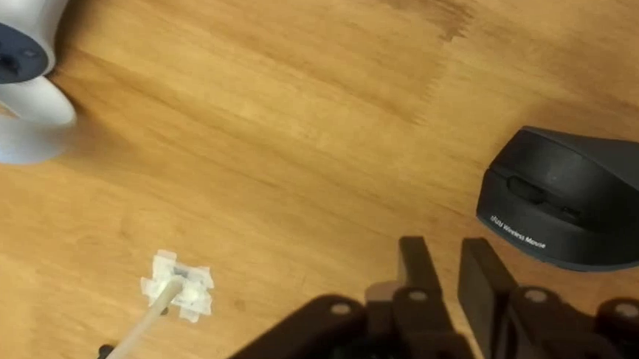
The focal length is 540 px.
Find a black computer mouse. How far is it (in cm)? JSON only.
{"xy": [595, 203], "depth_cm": 25.4}
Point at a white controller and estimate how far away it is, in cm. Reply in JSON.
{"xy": [26, 18], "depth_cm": 27.2}
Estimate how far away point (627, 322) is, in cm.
11.5
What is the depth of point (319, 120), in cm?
30.3
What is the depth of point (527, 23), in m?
0.269
